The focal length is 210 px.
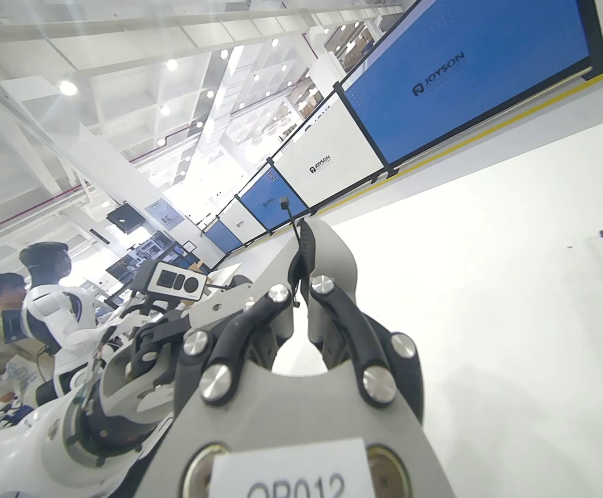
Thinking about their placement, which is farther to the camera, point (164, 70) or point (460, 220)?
point (164, 70)

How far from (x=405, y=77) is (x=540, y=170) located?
79.51 inches

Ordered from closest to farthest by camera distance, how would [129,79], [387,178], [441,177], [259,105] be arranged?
[441,177] → [387,178] → [129,79] → [259,105]

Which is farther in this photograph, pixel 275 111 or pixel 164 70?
pixel 275 111

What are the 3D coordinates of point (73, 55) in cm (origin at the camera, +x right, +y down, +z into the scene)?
(-262.0, -194.2, 223.4)

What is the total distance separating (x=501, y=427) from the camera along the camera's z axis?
0.147 m

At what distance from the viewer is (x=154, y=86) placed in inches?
134.26

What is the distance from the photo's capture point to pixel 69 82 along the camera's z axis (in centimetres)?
237.7

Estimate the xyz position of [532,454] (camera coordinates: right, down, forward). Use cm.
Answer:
(13.7, 13.8, 12.9)

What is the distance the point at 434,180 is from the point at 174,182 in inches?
222.28

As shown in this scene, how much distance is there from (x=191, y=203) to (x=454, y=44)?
17.503 feet

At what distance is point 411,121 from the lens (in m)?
2.003

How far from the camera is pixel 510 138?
1.491 meters

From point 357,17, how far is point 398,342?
7108 millimetres

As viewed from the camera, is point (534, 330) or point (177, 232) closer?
point (534, 330)

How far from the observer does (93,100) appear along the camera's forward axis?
2852mm

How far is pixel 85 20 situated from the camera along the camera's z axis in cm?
226.6

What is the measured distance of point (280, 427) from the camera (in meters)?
0.051

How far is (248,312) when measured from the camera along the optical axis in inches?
3.13

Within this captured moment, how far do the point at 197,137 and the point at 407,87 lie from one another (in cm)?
498.1

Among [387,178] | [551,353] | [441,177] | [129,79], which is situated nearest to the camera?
[551,353]

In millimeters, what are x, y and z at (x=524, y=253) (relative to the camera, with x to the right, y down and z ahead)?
(223, 21, 223)

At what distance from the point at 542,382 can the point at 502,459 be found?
0.059m
